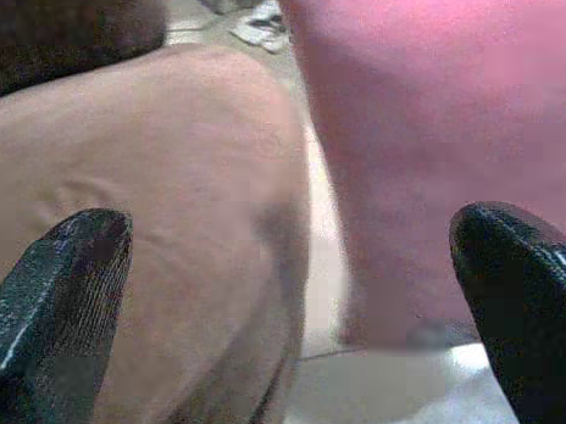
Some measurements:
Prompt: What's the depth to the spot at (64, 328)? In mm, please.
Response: 68

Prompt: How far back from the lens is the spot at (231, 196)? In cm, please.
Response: 45.1

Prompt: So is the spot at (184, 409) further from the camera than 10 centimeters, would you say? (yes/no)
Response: yes

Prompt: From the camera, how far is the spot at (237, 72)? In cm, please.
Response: 63.5

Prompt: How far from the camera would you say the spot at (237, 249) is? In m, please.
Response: 0.421

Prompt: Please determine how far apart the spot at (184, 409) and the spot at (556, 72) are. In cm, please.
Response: 31.3

